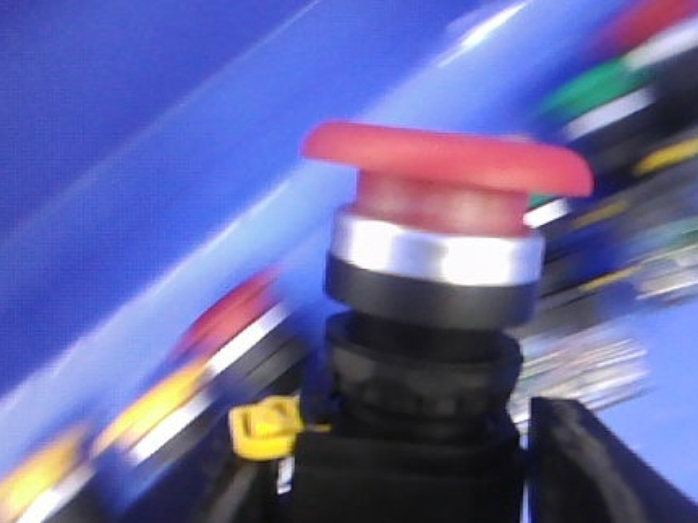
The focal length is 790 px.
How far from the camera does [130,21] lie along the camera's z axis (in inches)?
9.12

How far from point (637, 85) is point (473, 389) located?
19.0cm

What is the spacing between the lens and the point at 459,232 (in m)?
0.097

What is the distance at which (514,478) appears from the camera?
105 mm

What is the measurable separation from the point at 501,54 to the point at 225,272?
127mm

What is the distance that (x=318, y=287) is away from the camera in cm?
28.7

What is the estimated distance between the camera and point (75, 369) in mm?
287

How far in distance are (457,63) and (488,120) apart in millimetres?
25

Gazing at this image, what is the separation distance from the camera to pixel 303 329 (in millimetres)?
279

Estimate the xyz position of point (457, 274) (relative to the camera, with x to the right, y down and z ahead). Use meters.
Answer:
(0.013, 0.002, 0.096)

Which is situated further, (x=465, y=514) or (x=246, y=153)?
(x=246, y=153)

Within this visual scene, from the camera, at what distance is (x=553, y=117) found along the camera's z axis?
0.886ft

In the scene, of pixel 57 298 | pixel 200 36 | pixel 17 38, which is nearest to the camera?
pixel 17 38

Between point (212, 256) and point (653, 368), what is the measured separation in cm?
16.2

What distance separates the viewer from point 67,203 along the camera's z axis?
0.291 metres

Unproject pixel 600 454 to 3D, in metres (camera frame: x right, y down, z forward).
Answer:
(0.030, 0.023, 0.093)

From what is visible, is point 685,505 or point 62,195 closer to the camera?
point 685,505

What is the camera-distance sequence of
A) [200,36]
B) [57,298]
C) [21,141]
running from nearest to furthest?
[21,141], [200,36], [57,298]

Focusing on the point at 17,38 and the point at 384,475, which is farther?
the point at 17,38

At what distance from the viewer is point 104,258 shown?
0.958 ft

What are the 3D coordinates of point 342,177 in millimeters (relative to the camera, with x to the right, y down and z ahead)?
(-2, -31, 294)

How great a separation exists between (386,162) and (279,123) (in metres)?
0.210
